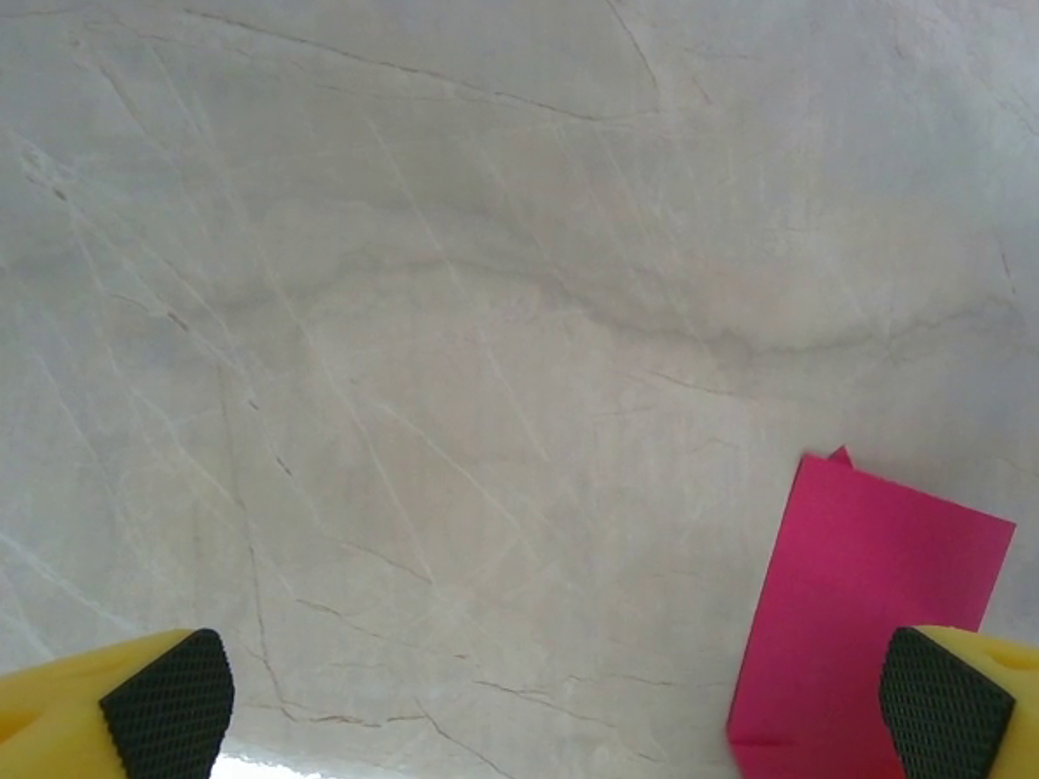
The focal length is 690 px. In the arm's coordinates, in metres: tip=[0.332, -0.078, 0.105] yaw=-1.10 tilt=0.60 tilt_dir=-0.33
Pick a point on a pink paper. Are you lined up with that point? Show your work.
Pink paper: pixel (874, 558)
Going straight down, the gripper lands at: (398, 530)
Offset right in the picture ≈ 0.168 m
Offset up in the picture ≈ -0.029 m
Picture right, in the arm's axes = (cos(yaw), sin(yaw)) = (cos(-1.10), sin(-1.10)) = (0.454, -0.891)
Picture up, in the arm's axes = (-sin(yaw), cos(yaw)) = (0.891, 0.454)
Move = offset right * picture right + offset up * picture up = 0.168 * (0.454, -0.891) + (-0.029) * (0.891, 0.454) = (0.050, -0.163) m
Target = tip + move = (0.332, -0.078) + (0.050, -0.163) = (0.382, -0.241) m
Length of the move = sqrt(0.050^2 + (-0.163)^2) = 0.170 m
Lined up (within 0.02 m)? 0.170 >= 0.02, so no
